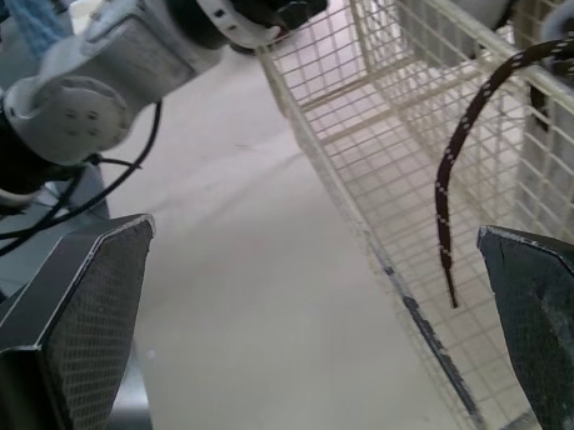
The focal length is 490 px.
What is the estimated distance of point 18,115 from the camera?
0.259 metres

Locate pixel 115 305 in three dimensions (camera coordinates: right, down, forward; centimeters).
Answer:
(-2.9, 1.5, 8.1)

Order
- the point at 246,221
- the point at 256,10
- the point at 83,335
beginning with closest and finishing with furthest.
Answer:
the point at 83,335, the point at 256,10, the point at 246,221

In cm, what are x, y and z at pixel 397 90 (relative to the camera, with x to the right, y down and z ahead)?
(8.1, -9.3, 36.2)

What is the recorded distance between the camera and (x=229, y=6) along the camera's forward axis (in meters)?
0.213

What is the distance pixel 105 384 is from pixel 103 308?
0.012 m

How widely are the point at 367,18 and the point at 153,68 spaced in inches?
6.10

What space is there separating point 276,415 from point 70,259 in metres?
0.207

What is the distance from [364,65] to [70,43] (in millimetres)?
198

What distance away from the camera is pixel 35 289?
6.6 centimetres

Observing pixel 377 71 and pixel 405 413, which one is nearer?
pixel 405 413

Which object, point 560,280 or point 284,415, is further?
point 284,415

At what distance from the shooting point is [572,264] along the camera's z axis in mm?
73

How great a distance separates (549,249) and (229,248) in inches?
10.36

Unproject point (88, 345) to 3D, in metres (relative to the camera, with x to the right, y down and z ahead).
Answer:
(-0.029, 0.019, 0.069)

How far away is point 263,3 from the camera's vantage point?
213 mm

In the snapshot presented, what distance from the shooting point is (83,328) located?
2.68 inches

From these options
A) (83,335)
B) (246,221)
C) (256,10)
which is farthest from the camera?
(246,221)

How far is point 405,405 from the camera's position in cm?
23.7

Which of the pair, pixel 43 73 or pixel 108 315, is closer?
pixel 108 315

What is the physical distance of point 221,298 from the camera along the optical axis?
305 mm

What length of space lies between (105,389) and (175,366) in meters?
0.224

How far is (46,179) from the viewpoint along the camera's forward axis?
298 mm
